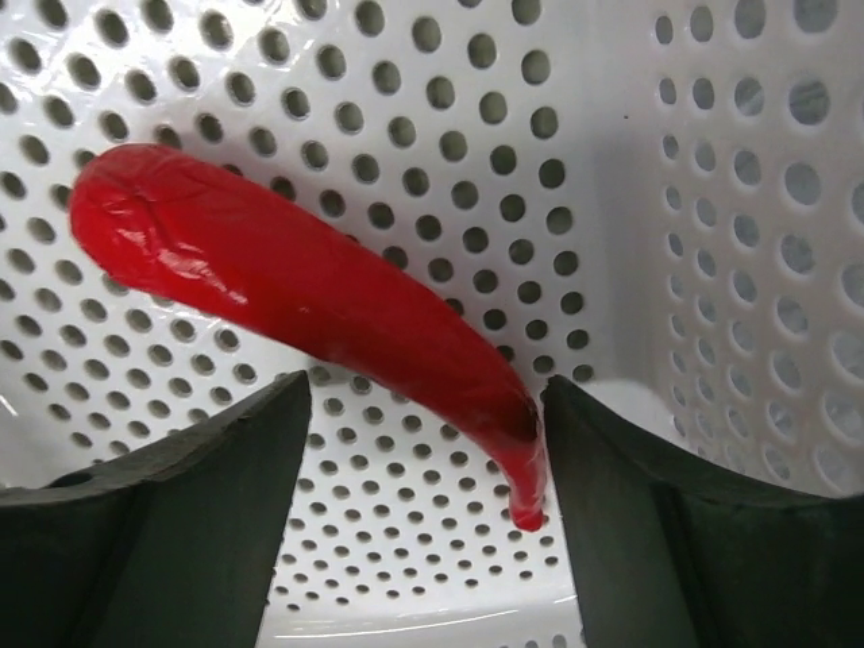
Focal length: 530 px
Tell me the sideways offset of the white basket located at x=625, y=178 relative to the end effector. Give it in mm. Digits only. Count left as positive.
-48
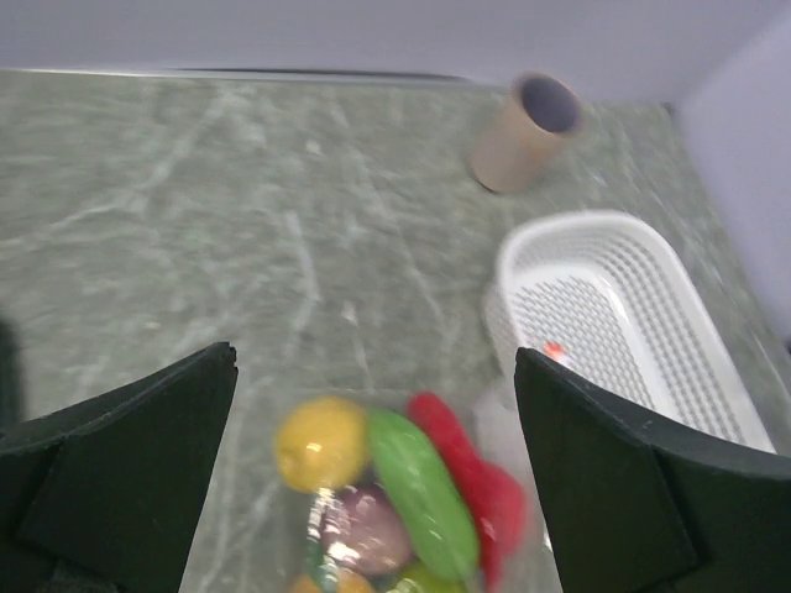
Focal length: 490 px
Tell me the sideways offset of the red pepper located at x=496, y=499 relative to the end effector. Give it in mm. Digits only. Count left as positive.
-81
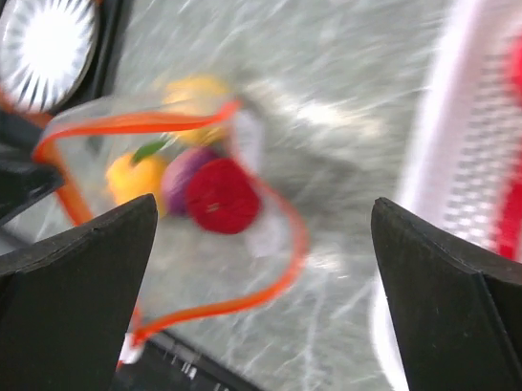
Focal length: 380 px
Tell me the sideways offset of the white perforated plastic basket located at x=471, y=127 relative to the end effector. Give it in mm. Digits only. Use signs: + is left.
-176
